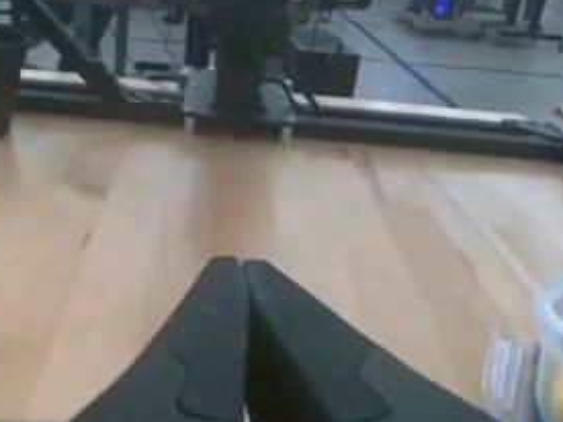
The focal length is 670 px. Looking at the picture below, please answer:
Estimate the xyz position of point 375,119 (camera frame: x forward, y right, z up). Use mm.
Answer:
(827, 109, 110)

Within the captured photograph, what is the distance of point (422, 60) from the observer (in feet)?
14.756

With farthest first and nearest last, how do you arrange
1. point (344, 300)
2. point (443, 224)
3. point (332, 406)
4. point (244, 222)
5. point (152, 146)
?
point (152, 146) > point (443, 224) > point (244, 222) > point (344, 300) > point (332, 406)

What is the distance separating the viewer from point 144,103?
747 mm

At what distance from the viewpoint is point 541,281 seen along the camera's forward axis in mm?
539

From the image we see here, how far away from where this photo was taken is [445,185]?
0.705 m

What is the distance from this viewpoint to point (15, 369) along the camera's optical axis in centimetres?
34.7

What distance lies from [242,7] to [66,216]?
0.223m

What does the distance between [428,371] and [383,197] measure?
0.867ft

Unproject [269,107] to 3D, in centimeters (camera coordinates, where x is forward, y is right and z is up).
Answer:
(76.2, -1.7, 11.8)

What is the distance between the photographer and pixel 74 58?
718 mm

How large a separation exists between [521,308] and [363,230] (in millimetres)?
137

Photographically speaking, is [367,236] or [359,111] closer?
[367,236]

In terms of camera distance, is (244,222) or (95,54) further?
(95,54)

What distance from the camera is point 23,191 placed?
0.550 m

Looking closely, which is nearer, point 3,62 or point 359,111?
point 3,62

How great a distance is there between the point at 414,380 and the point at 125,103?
2.354ft

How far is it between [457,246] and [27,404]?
14.72 inches

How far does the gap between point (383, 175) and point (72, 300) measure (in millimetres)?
387

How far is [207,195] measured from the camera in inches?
23.46

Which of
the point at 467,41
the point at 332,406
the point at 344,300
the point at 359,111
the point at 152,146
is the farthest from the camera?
the point at 467,41

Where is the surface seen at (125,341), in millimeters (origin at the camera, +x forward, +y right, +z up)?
(387, -93, -77)

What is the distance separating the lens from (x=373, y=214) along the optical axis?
61.3cm
